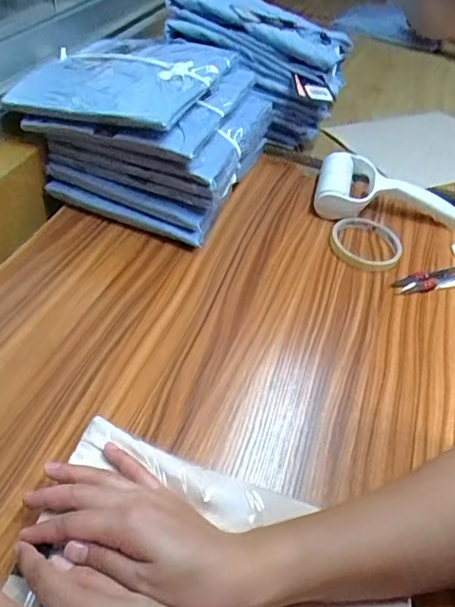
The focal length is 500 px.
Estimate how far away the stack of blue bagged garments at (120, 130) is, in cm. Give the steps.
Edge pixels: (1, 102), (272, 102)
True span ≈ 35.3 cm
Span in the image = 272 − 1 = 271 px
Distance = focal length × true span / span in the image = 500 × 35.3 / 271 = 65.1 cm
